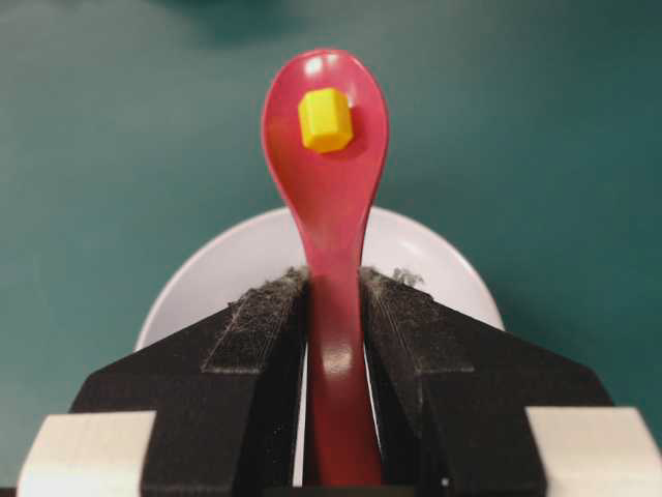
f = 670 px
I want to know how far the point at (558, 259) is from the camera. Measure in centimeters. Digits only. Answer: 34.3
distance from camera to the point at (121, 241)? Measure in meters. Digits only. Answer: 0.385
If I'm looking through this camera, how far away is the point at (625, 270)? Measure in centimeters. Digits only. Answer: 33.4
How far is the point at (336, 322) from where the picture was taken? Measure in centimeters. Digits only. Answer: 13.7
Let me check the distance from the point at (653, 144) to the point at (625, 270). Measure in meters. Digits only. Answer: 0.084
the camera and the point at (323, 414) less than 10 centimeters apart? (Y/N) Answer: N
